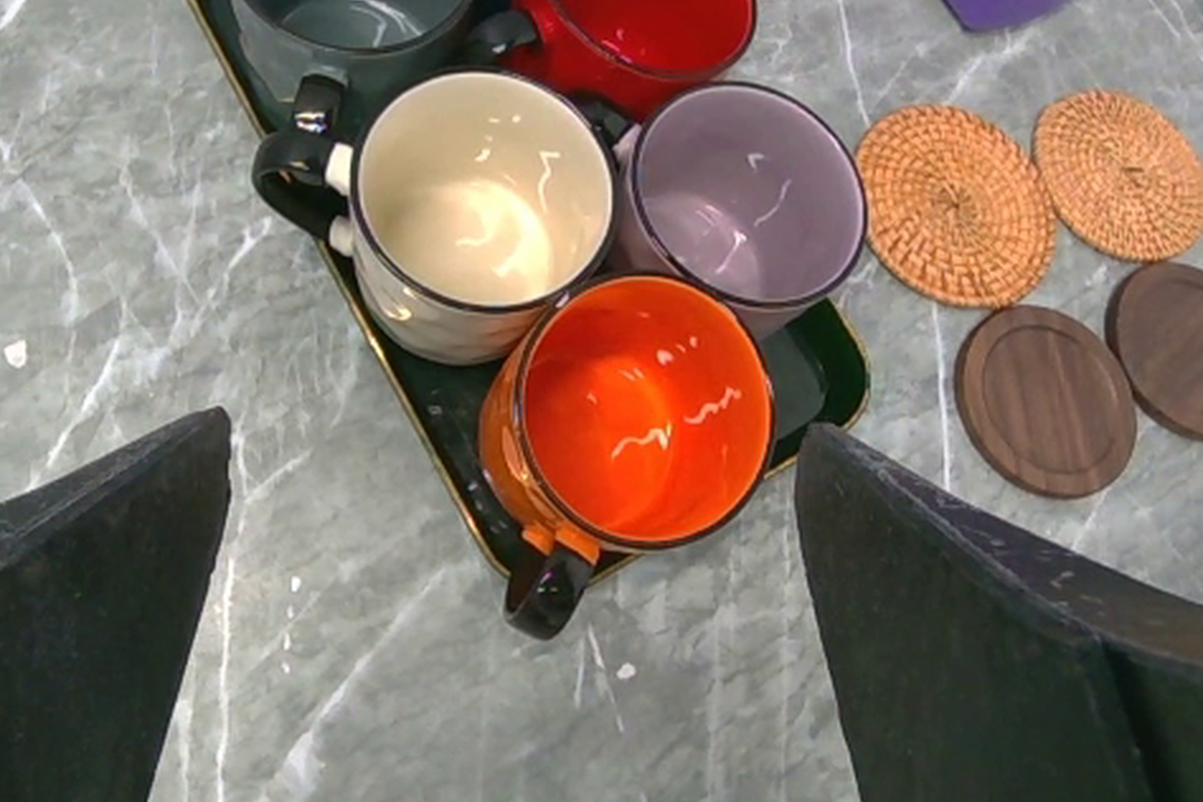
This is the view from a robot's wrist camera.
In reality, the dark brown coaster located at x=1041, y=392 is eighty-nine millimetres wide.
